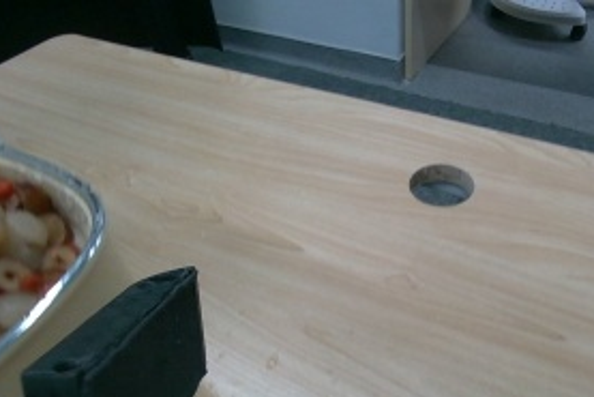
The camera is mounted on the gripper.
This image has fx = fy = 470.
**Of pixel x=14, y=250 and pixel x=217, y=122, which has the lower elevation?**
It's pixel x=217, y=122.

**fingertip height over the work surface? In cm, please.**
I'd estimate 15.2 cm.

